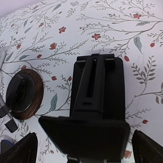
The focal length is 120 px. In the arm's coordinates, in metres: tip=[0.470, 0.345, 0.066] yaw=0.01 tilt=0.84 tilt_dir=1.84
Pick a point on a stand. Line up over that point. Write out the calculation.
Stand: at (98, 98)
Where the gripper would land: (84, 140)
Error right in the image ≈ 0.014 m
Error up in the image ≈ 0.035 m
Image right, in the arm's axes = (cos(yaw), sin(yaw)) = (cos(0.01), sin(0.01)) = (1.000, 0.010)
Image up, in the arm's axes = (-sin(yaw), cos(yaw)) = (-0.010, 1.000)
Move = error right × image right + error up × image up = 0.014 × (1.000, 0.010) + 0.035 × (-0.010, 1.000) = (0.014, 0.035) m
Goal = tip + move = (0.470, 0.345) + (0.014, 0.035) = (0.484, 0.380) m
Length of the move = √(0.014² + 0.035²) = 0.038 m
Lined up before moving (within 0.02 m)? 0.038 ≥ 0.02, so no
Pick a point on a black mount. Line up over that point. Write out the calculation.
Black mount: at (24, 93)
Where the gripper would land: (84, 140)
Error right in the image ≈ -0.111 m
Error up in the image ≈ 0.060 m
Image right, in the arm's axes = (cos(yaw), sin(yaw)) = (cos(0.01), sin(0.01)) = (1.000, 0.010)
Image up, in the arm's axes = (-sin(yaw), cos(yaw)) = (-0.010, 1.000)
Move = error right × image right + error up × image up = -0.111 × (1.000, 0.010) + 0.060 × (-0.010, 1.000) = (-0.112, 0.059) m
Goal = tip + move = (0.470, 0.345) + (-0.112, 0.059) = (0.358, 0.404) m
Length of the move = √((-0.112)² + 0.059²) = 0.127 m
Lined up before moving (within 0.02 m)? 0.127 ≥ 0.02, so no
